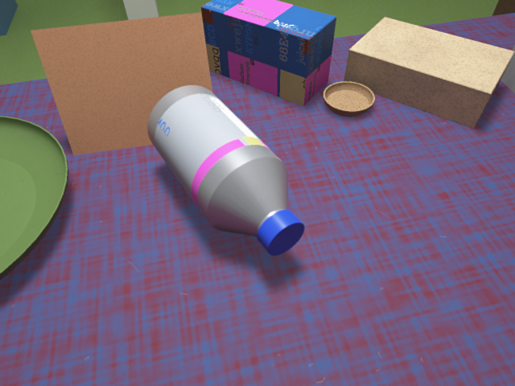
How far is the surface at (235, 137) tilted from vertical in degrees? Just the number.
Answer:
78
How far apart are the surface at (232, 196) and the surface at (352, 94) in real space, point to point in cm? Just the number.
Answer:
23
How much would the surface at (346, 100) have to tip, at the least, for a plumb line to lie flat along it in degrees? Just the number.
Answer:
90
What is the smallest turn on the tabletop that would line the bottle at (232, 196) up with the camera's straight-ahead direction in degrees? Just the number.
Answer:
32
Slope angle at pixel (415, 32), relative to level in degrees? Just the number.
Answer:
0
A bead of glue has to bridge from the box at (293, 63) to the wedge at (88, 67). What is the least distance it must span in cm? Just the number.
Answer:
6
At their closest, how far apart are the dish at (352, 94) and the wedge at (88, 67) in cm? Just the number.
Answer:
11
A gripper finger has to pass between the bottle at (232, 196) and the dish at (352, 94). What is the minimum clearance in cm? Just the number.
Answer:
11
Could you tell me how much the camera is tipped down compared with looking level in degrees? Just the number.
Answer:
49
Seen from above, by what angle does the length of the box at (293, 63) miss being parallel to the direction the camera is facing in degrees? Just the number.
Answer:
54
